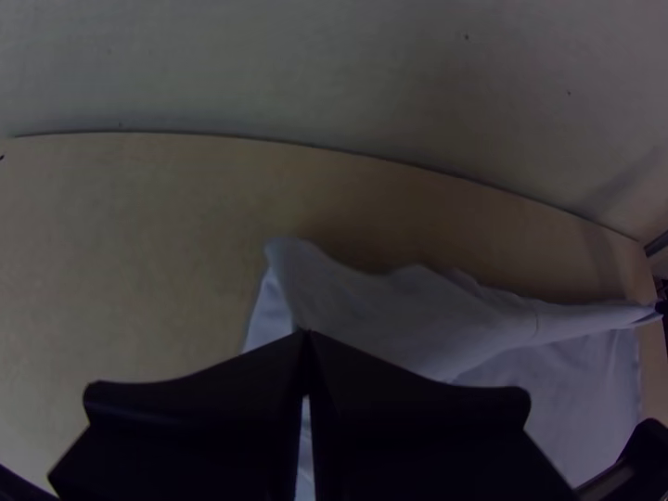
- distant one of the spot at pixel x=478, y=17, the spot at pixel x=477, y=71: the spot at pixel x=477, y=71
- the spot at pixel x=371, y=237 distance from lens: 10.5 inches
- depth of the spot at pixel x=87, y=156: 8.5 inches
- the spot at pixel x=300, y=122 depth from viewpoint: 11.0 inches
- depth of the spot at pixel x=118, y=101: 8.7 inches
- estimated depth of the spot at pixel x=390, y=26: 7.7 inches
